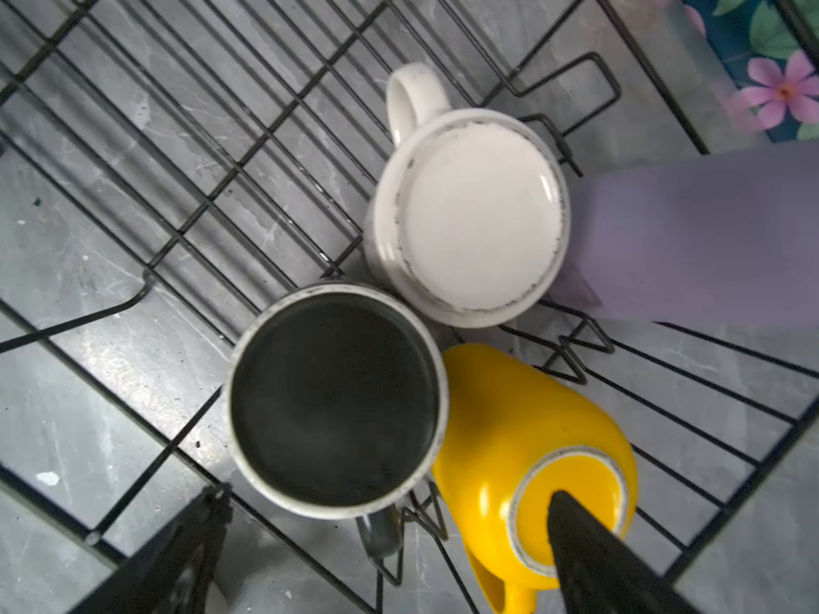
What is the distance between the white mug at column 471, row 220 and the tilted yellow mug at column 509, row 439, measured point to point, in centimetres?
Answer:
Roughly 8.1 cm in a straight line.
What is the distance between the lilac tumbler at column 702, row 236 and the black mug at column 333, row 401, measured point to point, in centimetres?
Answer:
Roughly 15.6 cm in a straight line.
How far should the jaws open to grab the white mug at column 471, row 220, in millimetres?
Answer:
Approximately 78 mm.
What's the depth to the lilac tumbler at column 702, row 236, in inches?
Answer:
It's about 5.6 in away.
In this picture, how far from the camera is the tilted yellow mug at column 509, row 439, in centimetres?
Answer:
Approximately 13.9 cm.
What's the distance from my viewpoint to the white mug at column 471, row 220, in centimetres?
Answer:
Somewhere near 14.0 cm.
